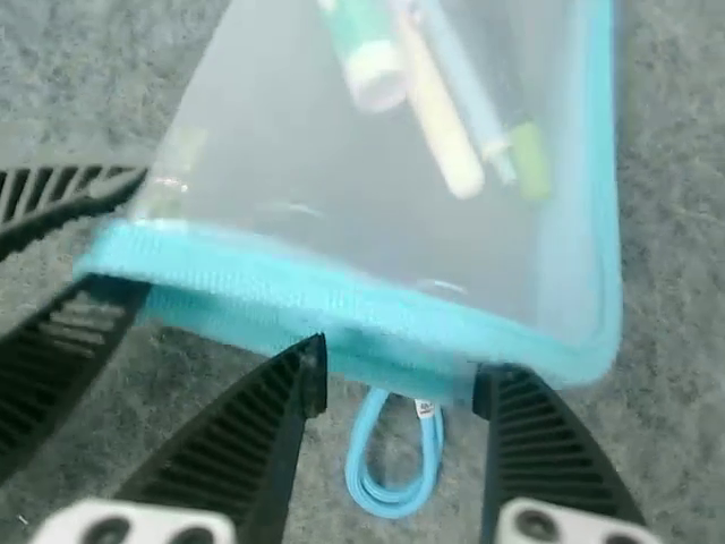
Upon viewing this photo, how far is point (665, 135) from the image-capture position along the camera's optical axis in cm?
21.8

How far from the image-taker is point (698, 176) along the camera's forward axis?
220mm

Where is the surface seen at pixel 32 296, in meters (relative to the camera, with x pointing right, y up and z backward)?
(-0.140, -0.010, -0.209)

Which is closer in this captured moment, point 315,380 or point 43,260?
point 315,380

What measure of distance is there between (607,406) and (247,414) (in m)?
0.181

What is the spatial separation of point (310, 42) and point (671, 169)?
15.9 cm

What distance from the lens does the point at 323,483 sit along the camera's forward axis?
219mm

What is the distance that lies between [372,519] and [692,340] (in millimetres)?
160

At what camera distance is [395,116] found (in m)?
0.188

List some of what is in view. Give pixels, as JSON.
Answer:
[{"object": "blue pull cord", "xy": [391, 459]}]

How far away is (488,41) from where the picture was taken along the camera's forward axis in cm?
19.5

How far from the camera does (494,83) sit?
0.196 meters

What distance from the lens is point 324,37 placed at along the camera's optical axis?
0.607ft

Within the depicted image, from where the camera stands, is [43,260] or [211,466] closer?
[211,466]

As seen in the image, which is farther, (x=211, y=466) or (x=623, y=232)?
(x=623, y=232)

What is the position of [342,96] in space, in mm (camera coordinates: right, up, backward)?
(-11, 63, -183)

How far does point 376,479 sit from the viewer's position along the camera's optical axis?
22.0 cm

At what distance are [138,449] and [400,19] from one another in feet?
0.656
